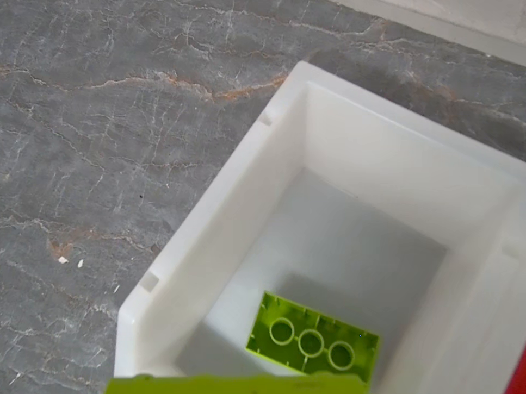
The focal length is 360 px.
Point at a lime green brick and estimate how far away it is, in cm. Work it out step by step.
Pixel: (310, 342)
Endpoints: (255, 321), (374, 366)
Span in pixels = √((374 − 255)² + (366 − 321)²) = 127 px
Actual span ≈ 6.3 cm
Distance from the camera = focal length × actual span ÷ span in pixels = 360 × 6.3 ÷ 127 = 17.9 cm
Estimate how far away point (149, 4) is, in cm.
32.1
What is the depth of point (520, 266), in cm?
13.4
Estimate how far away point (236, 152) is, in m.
0.168
